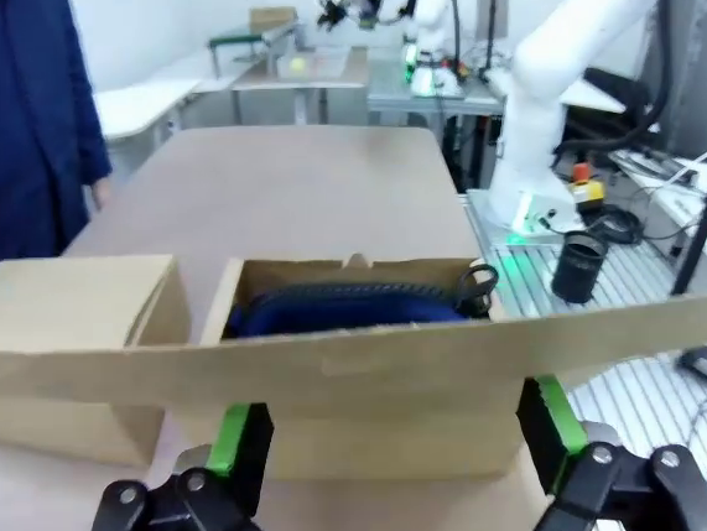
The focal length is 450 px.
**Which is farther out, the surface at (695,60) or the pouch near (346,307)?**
the surface at (695,60)

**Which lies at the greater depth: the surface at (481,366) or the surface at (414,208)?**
the surface at (414,208)

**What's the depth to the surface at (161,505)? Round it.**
around 9 cm

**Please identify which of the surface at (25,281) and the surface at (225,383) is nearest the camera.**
the surface at (225,383)

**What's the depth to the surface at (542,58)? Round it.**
around 64 cm

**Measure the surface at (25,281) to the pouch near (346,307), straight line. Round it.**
around 32 cm

